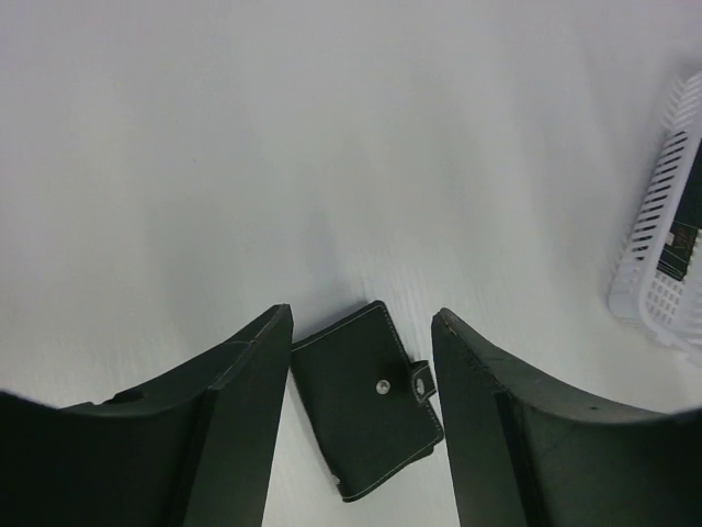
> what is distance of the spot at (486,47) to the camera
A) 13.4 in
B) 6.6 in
A
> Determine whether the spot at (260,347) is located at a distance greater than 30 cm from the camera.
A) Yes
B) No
B
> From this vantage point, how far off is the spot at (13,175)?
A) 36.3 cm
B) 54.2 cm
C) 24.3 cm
C
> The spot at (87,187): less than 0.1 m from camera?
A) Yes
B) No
B
